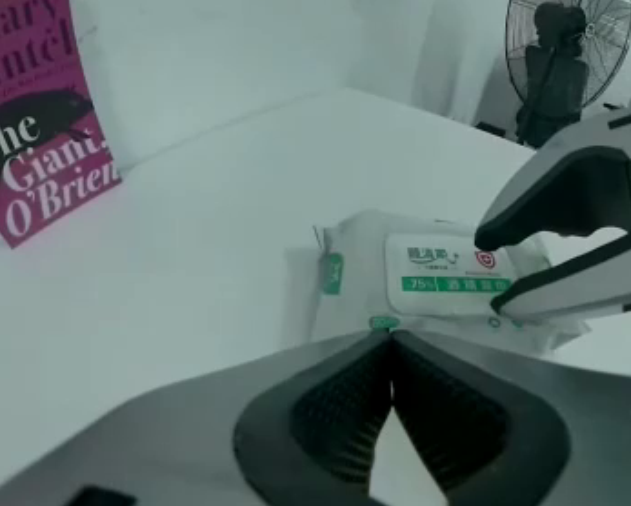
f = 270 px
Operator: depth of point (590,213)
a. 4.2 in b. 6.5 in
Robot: a
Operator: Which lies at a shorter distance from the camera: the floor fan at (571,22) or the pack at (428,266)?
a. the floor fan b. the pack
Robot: b
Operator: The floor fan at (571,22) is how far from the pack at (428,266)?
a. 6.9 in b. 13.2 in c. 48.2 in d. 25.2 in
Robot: c
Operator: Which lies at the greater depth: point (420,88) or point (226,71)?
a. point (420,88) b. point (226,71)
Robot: a
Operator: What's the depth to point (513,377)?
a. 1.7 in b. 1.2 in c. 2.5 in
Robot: c
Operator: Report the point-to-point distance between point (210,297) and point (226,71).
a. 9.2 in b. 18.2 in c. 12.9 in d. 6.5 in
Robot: c
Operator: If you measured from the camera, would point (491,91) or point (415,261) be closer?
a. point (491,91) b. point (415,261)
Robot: b
